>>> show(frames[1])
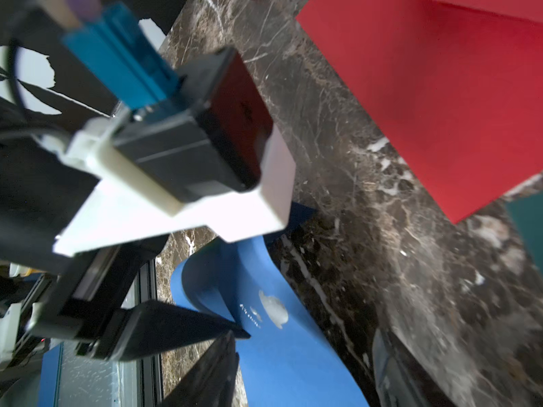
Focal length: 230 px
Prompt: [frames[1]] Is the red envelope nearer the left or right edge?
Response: right

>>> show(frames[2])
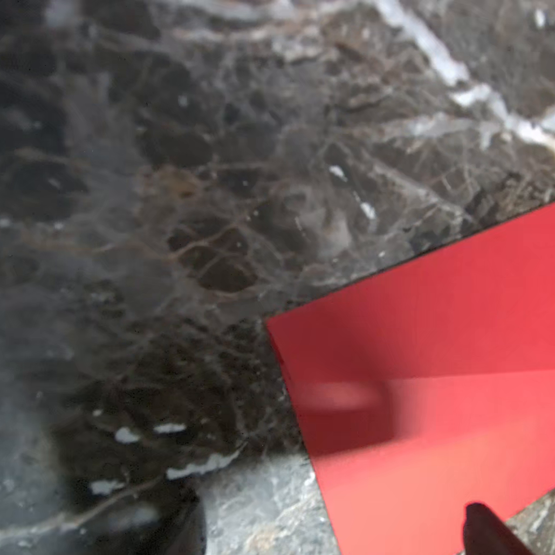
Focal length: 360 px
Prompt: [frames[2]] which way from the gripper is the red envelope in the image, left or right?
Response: right

